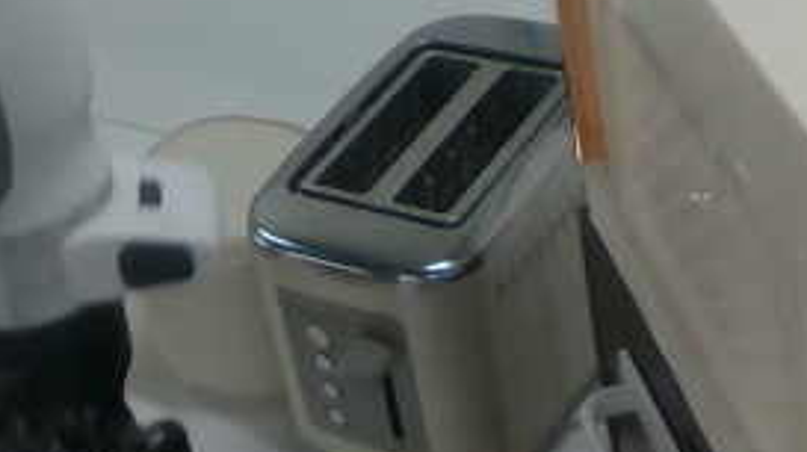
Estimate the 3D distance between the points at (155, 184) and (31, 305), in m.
0.077
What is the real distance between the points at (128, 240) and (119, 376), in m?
0.084
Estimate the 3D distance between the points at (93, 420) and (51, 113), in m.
0.159
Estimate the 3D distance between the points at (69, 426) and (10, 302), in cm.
9.2
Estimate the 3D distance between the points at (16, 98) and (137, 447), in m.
0.175
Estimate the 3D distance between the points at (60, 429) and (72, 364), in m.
0.051
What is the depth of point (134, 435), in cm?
79.2
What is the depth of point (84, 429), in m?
0.805
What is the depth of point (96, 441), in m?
0.803
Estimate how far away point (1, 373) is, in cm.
78.1
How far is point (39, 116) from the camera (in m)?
0.715
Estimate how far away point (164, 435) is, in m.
0.788
